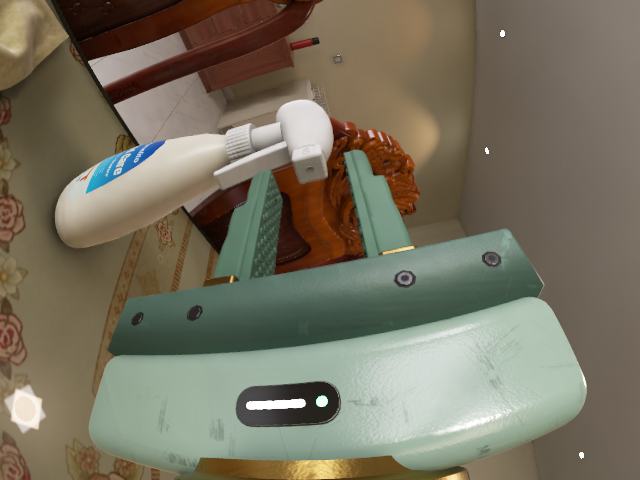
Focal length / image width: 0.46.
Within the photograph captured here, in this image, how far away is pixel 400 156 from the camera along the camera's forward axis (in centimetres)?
53.2

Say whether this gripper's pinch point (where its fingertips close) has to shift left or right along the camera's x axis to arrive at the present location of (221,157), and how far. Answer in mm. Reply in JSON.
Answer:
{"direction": "left", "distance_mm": 66}

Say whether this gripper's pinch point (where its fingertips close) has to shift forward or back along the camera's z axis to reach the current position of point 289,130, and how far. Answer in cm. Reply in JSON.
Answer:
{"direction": "forward", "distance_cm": 3.2}

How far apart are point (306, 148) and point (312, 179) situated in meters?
0.018

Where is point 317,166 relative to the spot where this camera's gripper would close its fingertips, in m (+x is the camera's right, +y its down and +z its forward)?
(0.003, -0.007, 0.007)

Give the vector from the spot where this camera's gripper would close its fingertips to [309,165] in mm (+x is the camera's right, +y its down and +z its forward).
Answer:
(-1, -8, 6)

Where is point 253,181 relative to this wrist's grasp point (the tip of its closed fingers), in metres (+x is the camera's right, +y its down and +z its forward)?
(-0.028, 0.004, -0.010)

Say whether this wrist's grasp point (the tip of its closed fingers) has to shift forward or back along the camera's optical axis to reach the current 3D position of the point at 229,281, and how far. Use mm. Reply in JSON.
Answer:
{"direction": "back", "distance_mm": 63}

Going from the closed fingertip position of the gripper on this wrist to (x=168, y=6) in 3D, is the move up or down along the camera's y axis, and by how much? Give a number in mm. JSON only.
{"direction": "up", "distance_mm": 281}

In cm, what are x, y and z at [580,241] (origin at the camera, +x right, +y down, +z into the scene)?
(202.9, 1.2, 164.7)

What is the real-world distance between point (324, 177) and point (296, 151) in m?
0.022

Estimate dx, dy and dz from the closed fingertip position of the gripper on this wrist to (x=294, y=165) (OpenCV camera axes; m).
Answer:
(-0.009, -0.008, 0.006)

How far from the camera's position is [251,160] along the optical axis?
174 millimetres

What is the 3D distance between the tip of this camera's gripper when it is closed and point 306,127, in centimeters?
4.5

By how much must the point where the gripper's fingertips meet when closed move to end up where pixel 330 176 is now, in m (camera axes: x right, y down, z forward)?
(0.024, -0.086, 0.389)

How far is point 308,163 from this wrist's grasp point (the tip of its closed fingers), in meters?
0.010

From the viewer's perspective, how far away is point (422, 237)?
456.4 cm

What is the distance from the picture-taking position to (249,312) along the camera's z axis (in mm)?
63

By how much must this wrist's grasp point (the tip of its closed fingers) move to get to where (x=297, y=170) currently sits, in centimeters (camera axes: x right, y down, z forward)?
(-0.8, -0.5, 0.8)

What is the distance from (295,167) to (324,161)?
0.016 m
